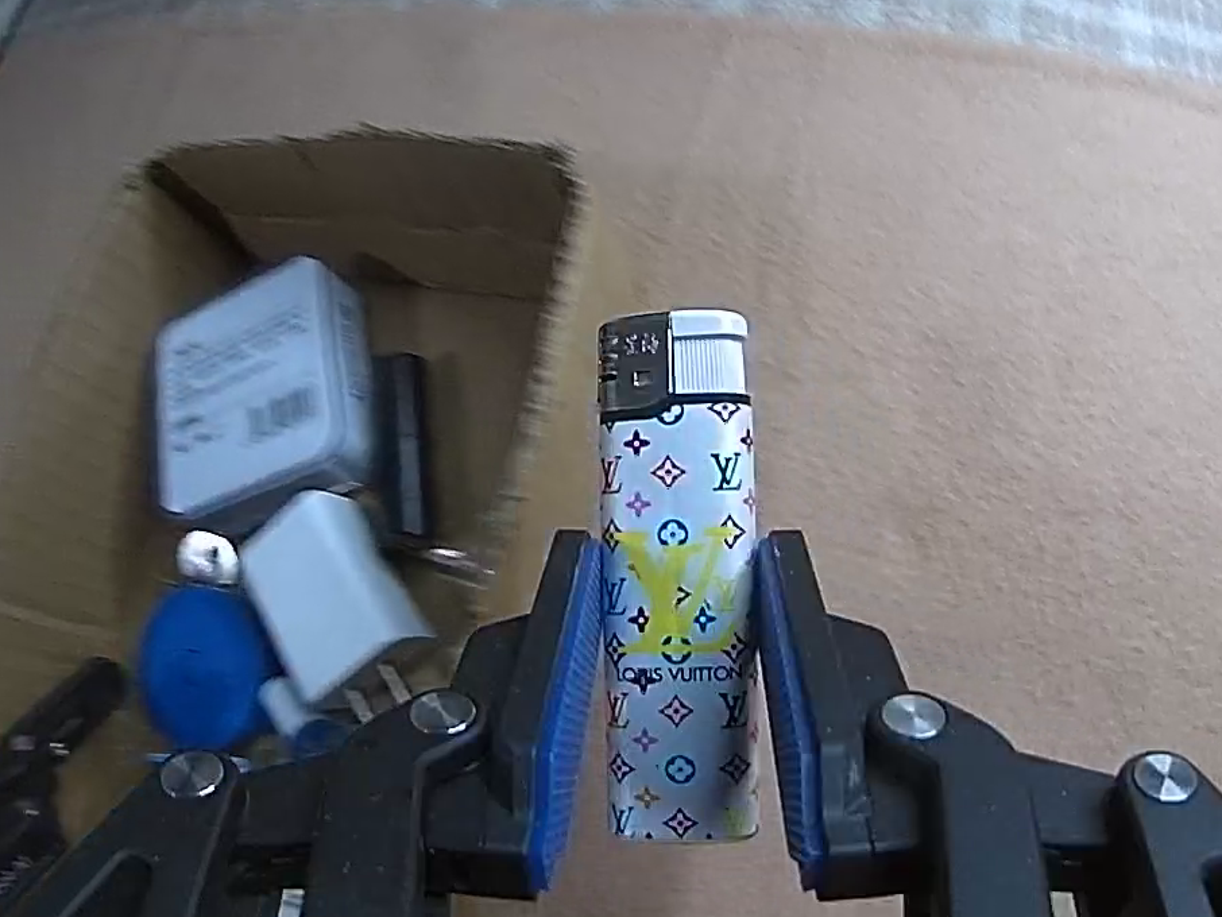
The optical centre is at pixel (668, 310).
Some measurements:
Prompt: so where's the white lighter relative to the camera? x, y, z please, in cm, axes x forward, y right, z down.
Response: (11.2, 0.0, 2.5)

